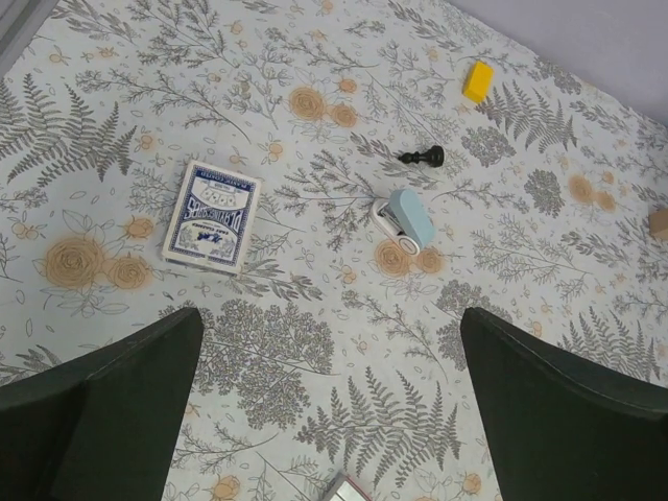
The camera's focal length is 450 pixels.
the card deck at pixel (x=211, y=216) distance to camera ... 38cm
Euclidean distance the blue stapler at pixel (x=409, y=218) to point (x=304, y=415) ... 20cm
the blue stapler at pixel (x=409, y=218) camera depth ... 41cm
viewer distance to point (x=304, y=415) ... 38cm
farthest of point (x=346, y=225) and point (x=15, y=414) ... point (x=346, y=225)
point (x=384, y=116)/point (x=84, y=124) farther from lens ... point (x=384, y=116)
